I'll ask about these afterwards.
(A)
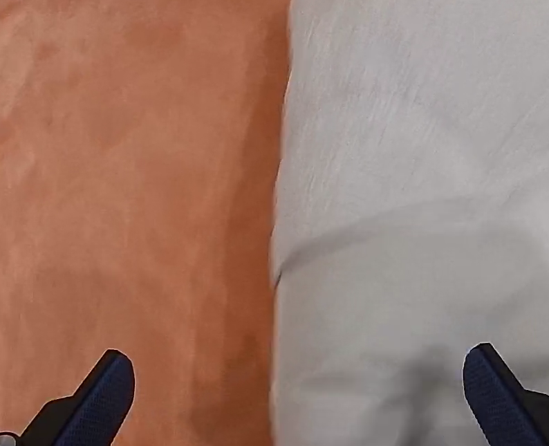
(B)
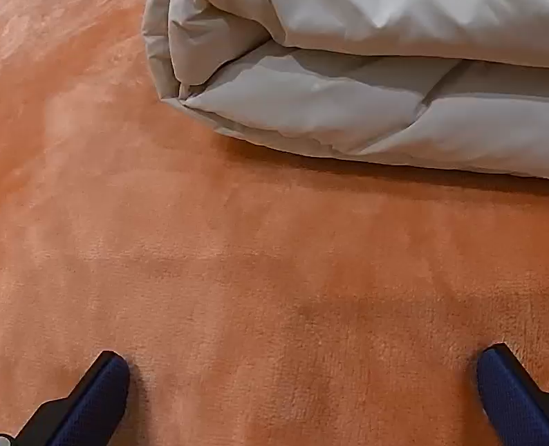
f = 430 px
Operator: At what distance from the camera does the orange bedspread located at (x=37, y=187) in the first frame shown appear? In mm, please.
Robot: Around 279 mm.
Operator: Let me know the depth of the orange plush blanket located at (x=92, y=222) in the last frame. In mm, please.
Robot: Around 147 mm.
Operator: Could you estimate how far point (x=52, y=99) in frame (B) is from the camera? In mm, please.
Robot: Around 208 mm.
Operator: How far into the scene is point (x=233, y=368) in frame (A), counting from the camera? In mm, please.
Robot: Around 211 mm.
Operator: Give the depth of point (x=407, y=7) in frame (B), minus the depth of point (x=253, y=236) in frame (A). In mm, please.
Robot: -168 mm.
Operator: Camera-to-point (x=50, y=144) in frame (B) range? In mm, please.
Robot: Around 181 mm.
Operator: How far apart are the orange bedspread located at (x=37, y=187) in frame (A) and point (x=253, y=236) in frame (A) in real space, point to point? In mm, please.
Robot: Around 167 mm.
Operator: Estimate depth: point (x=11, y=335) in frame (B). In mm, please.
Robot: Around 121 mm.
